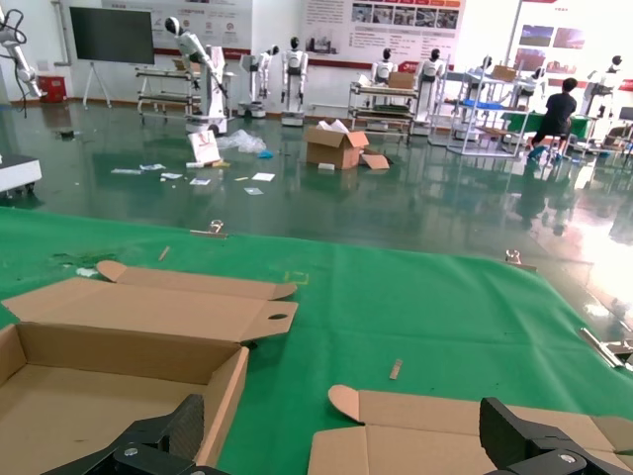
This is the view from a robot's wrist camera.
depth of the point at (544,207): 390.4 centimetres
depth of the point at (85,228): 73.0 centimetres
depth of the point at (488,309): 57.4 centimetres
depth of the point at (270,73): 665.5 centimetres
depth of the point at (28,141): 437.5 centimetres
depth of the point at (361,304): 57.0 centimetres
